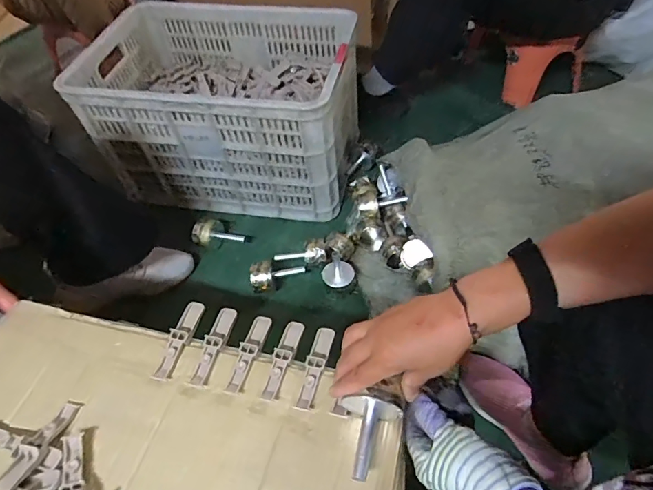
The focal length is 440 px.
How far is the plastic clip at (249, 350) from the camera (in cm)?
50.9
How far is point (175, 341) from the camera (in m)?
0.513
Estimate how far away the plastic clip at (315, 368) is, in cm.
49.3
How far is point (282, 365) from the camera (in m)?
0.496
